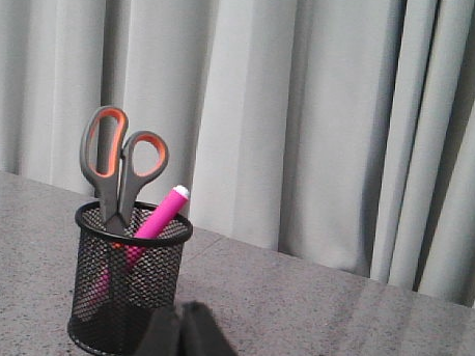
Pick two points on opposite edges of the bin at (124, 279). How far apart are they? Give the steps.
True span ≈ 7.5 cm
Edges: (75, 277), (175, 284)
Span in the image = √((175 - 75)² + (284 - 277)²) = 100 px
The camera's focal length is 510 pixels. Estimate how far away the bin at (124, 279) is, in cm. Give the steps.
Depth = focal length × true span / span in the image = 510 × 7.5 / 100 = 38.2 cm
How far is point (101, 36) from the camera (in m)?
0.717
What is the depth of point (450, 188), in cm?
58.2
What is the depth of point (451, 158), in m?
0.585
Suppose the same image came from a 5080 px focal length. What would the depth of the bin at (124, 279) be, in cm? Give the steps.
Depth = focal length × true span / span in the image = 5080 × 7.5 / 100 = 381.0 cm
